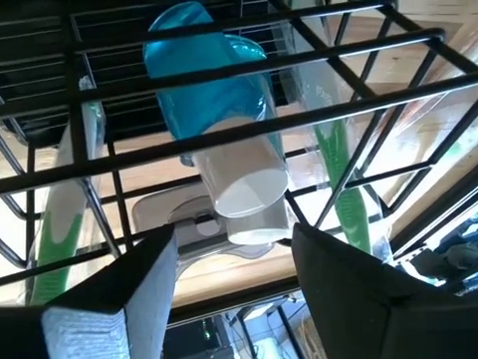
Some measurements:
Q: how far are the fingertips from the white cap at (247, 181)? Use inches.
=> 1.2
